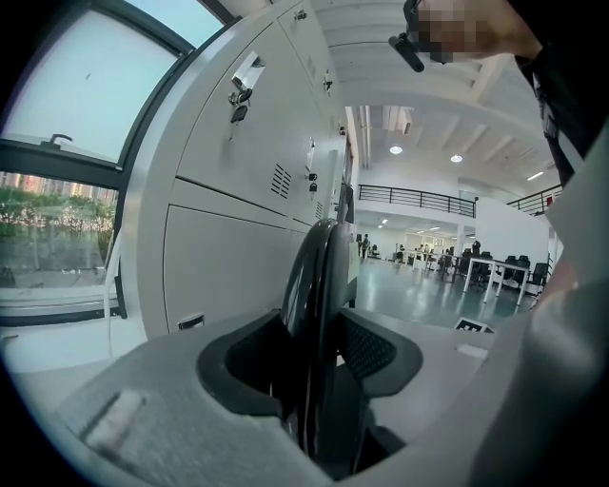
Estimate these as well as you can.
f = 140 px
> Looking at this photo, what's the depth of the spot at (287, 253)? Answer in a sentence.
The camera is separated from the spot at (287, 253) by 378 mm.
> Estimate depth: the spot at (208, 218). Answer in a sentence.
The camera is separated from the spot at (208, 218) by 160 mm.
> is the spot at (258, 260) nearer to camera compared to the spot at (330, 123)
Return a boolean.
True
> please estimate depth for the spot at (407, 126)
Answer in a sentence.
The image puts the spot at (407, 126) at a depth of 3500 mm.
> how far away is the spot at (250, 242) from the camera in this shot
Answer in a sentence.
The spot at (250, 242) sits 241 mm from the camera.
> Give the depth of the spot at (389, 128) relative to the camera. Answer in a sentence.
In camera coordinates, the spot at (389, 128) has a depth of 4365 mm.
